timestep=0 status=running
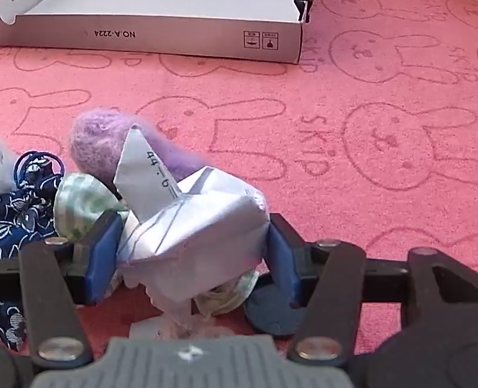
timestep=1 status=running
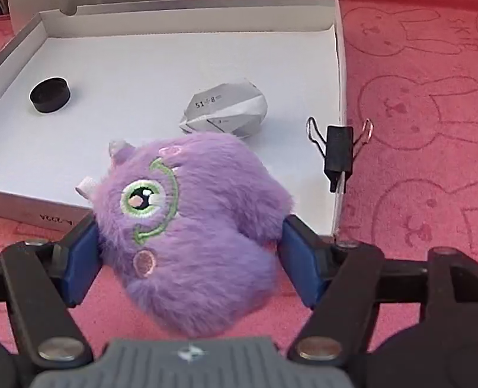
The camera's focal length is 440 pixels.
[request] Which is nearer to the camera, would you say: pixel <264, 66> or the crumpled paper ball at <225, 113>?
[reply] crumpled paper ball at <225, 113>
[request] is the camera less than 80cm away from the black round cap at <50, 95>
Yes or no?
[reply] Yes.
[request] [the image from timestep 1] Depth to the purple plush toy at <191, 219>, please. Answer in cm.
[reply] 12.3
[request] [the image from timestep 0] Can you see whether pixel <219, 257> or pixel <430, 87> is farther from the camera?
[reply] pixel <430, 87>
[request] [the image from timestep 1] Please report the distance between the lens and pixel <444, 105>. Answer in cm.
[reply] 29.6
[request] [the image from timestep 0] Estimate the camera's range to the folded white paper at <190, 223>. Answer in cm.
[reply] 12.4
